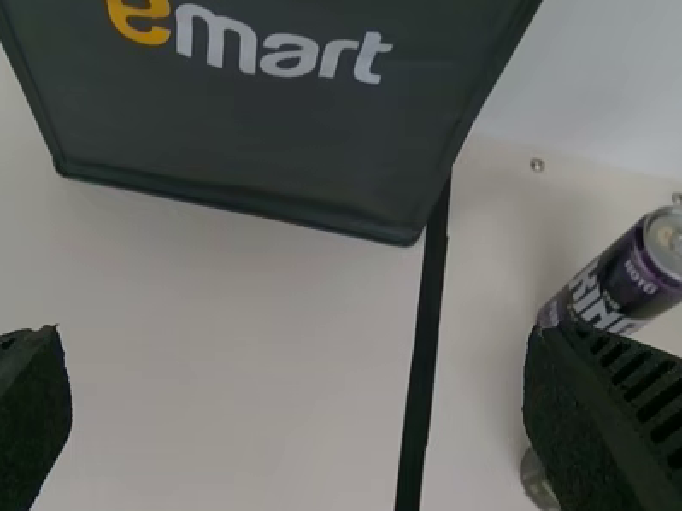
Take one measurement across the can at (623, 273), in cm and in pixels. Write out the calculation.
Real size ≈ 5.3 cm
Endpoints: (604, 251), (659, 315)
Apparent size = √((659 − 604)² + (315 − 251)²) = 84 px
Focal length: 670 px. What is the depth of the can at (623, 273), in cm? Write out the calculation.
Distance from the camera = focal length × real size ÷ apparent size = 670 × 5.3 ÷ 84 = 42.3 cm
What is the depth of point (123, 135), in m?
0.46
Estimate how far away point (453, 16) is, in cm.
33.4
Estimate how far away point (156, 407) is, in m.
0.46
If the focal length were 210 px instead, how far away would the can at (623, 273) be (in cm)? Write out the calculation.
Distance from the camera = focal length × real size ÷ apparent size = 210 × 5.3 ÷ 84 = 13.2 cm
